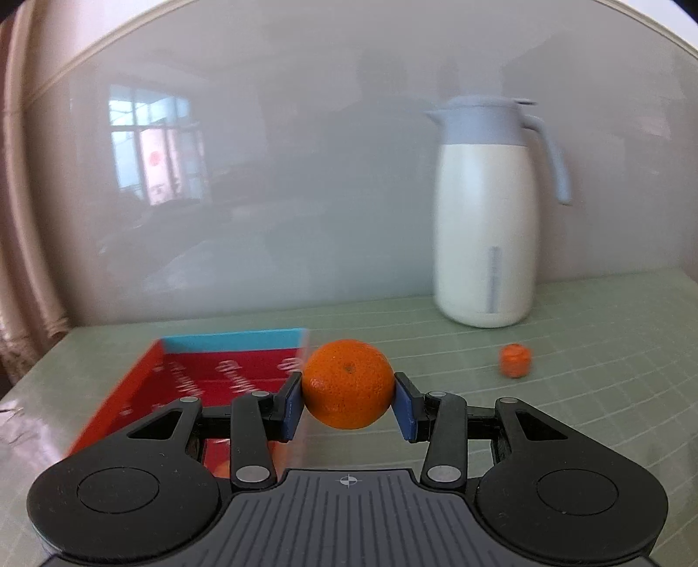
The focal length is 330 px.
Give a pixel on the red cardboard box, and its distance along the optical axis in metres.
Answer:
(209,384), 0.316 metres

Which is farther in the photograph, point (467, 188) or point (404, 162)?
point (404, 162)

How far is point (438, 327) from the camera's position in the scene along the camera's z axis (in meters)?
0.38

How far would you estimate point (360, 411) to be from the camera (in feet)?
0.39

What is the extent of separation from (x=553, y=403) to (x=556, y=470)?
23.1 centimetres

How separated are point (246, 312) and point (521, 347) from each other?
398 mm

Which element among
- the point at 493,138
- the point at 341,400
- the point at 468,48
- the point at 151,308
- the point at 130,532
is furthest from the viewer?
the point at 151,308

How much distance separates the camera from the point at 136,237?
461 mm

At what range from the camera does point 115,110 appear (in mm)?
370

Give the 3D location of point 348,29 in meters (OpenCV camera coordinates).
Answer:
(0.001, -0.369, 0.329)

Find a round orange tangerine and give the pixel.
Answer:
(348,384)

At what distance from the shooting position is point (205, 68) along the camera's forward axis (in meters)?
0.35

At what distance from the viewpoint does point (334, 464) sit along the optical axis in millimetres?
220

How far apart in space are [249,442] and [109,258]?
0.59 m

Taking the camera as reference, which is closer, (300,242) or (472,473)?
(472,473)

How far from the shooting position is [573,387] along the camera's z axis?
0.804ft

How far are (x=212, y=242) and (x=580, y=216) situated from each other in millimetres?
581

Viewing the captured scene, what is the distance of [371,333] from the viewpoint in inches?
15.17

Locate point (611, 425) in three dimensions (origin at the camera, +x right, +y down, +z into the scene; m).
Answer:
(0.221, 0.104, 0.193)
